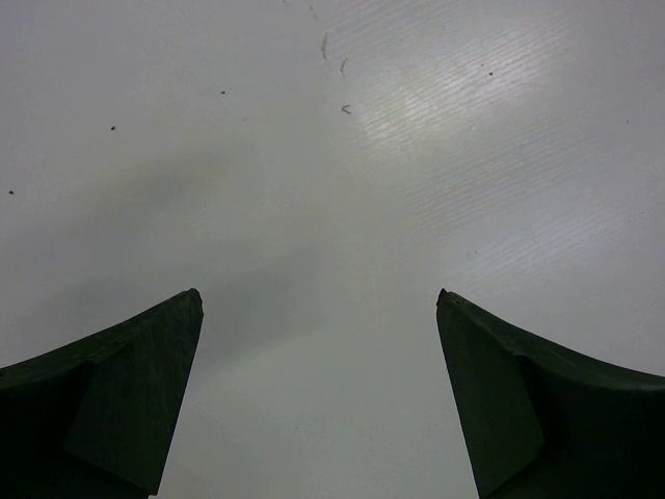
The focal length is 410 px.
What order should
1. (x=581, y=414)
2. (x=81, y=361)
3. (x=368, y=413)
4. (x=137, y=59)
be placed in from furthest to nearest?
(x=368, y=413) → (x=137, y=59) → (x=81, y=361) → (x=581, y=414)

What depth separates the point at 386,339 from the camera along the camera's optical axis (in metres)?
0.323

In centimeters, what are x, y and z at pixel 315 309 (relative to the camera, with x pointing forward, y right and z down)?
(31.3, -1.6, 4.6)

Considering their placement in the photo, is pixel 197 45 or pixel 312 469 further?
pixel 312 469

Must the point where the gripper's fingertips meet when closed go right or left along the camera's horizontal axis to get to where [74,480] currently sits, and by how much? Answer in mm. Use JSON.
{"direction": "left", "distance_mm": 44}

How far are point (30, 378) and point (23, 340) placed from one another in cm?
29.3

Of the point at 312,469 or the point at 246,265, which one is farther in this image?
the point at 312,469

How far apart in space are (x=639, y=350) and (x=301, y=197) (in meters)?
0.315

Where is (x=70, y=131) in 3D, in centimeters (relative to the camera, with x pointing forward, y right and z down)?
(27.1, -17.9, -7.9)

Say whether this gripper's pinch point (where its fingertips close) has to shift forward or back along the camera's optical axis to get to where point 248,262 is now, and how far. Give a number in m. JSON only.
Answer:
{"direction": "forward", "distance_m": 0.151}

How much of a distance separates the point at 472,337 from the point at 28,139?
1.004ft

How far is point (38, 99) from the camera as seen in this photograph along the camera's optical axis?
0.264m

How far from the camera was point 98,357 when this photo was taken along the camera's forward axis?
0.284 feet

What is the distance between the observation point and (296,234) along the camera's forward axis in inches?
11.77

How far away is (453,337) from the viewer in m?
0.130

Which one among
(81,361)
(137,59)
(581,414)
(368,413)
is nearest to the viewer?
(581,414)

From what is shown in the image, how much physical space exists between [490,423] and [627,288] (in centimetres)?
30.6

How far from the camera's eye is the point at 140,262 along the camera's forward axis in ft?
0.965

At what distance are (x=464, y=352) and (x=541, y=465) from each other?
1.74 inches

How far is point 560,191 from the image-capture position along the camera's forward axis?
1.008 feet

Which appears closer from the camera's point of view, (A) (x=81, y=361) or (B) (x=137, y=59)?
(A) (x=81, y=361)

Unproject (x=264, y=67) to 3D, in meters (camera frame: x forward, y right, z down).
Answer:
(0.271, -0.048, -0.122)

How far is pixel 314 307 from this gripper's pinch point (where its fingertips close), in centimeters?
16.6

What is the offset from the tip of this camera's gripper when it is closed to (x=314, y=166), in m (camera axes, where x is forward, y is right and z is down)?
(0.139, -0.009, -0.077)

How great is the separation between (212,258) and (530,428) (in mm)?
255

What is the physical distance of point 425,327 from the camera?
32.4 centimetres

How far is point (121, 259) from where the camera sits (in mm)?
292
